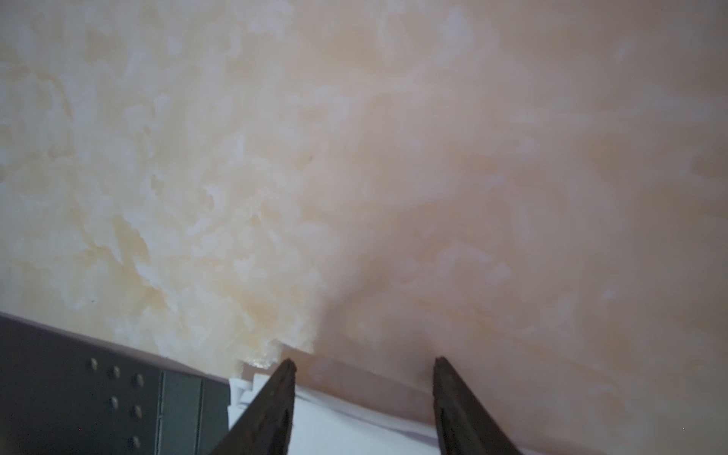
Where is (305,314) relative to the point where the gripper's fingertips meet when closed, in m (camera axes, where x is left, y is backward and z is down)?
(0.022, -0.011, -0.017)

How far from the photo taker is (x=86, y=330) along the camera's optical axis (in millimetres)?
129

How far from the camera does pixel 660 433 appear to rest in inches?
3.26

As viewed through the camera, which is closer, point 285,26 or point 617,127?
point 617,127

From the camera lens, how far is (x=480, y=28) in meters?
0.090

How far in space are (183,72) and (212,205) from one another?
0.189 feet

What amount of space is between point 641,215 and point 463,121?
0.208 feet

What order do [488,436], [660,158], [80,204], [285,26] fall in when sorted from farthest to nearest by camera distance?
[80,204]
[285,26]
[660,158]
[488,436]

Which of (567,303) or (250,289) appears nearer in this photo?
(567,303)

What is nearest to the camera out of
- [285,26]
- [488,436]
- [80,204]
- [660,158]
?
[488,436]

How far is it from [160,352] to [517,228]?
0.163 metres

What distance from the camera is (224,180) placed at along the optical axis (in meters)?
0.111

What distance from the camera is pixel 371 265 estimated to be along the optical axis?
0.100 m

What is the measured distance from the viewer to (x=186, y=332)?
4.63 inches

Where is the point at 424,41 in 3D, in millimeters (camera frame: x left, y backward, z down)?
(-23, -94, -64)

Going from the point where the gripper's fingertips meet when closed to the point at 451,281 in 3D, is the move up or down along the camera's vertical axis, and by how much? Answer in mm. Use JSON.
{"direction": "up", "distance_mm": 32}

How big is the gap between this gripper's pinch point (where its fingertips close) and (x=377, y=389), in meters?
0.014

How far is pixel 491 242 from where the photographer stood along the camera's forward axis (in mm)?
91

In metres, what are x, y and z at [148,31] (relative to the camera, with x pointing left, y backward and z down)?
(0.098, -0.117, -0.085)

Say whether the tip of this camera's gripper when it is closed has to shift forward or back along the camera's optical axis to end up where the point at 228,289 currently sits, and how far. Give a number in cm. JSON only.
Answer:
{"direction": "forward", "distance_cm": 1.8}

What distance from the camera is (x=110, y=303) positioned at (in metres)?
0.126

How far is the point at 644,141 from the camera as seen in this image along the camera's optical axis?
0.081 metres

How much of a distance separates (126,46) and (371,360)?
0.173 meters

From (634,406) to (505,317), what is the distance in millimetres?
47

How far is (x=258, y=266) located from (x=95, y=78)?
0.395 ft

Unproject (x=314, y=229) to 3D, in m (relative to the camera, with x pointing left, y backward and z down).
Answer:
(0.019, -0.104, 0.001)
